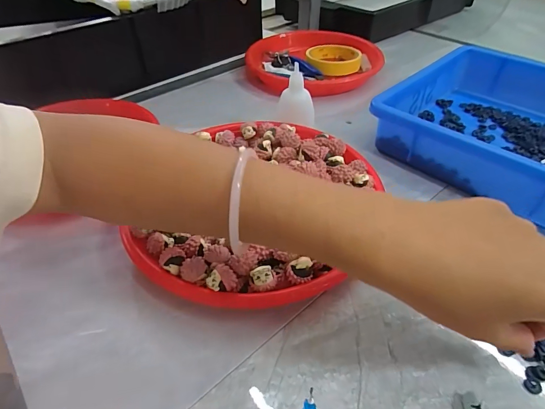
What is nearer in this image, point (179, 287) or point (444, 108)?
point (179, 287)

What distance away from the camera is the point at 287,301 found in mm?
241

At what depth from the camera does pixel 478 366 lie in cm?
22.8

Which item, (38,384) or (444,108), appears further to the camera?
(444,108)

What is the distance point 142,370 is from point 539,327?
0.25m

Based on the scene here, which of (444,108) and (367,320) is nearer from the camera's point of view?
(367,320)

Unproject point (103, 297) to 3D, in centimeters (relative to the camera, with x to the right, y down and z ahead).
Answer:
(-13.2, 7.2, 26.9)

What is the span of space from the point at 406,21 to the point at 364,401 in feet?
2.35

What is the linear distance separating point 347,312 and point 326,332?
23 mm

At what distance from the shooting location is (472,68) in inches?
19.06

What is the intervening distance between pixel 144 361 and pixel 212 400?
0.181 ft

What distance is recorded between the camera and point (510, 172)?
30.4 cm

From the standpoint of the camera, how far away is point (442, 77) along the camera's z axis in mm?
497

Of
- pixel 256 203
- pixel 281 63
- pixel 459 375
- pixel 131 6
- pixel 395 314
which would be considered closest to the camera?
pixel 256 203

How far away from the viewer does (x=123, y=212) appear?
21.6 cm

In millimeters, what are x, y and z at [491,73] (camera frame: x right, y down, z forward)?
(303, -181, 478)

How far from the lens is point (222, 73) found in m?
0.59

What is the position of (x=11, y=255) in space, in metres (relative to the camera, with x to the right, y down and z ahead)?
(-0.230, 0.045, 0.305)

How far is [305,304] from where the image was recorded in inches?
10.40

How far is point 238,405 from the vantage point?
21.5 cm

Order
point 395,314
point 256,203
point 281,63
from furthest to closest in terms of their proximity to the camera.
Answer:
point 281,63
point 395,314
point 256,203

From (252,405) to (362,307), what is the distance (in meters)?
0.10

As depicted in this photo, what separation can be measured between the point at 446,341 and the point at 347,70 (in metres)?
0.45
